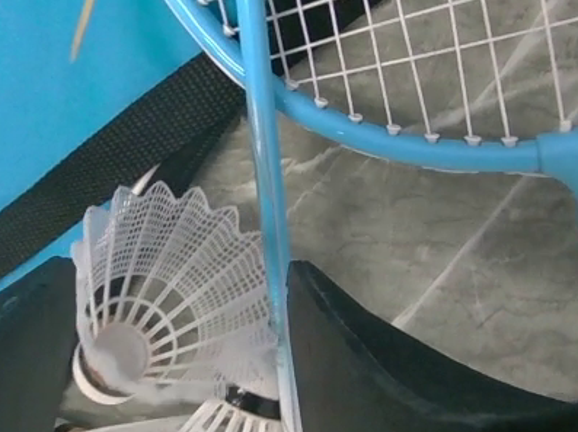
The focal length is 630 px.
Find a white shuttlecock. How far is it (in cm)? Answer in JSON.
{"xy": [171, 288], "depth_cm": 17.3}
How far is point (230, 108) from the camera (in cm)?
18.0
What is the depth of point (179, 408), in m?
0.20
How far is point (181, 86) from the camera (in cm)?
18.1
